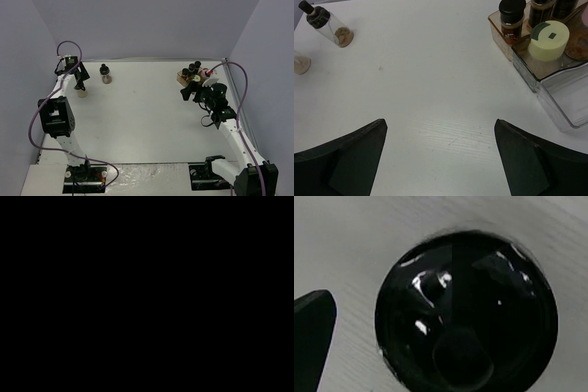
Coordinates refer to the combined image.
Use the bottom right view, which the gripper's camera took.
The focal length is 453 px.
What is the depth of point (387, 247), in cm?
25.5
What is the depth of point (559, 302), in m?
0.261
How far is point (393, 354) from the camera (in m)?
0.149
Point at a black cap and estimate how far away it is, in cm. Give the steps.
Position in the image: (466, 320)
Edge pixels: (379, 343), (553, 300)
Apparent span = √((553 − 379)² + (343 − 300)²) = 179 px
Physical span ≈ 6.0 cm
Distance = focal length × physical span ÷ apparent span = 453 × 6.0 ÷ 179 = 15.2 cm
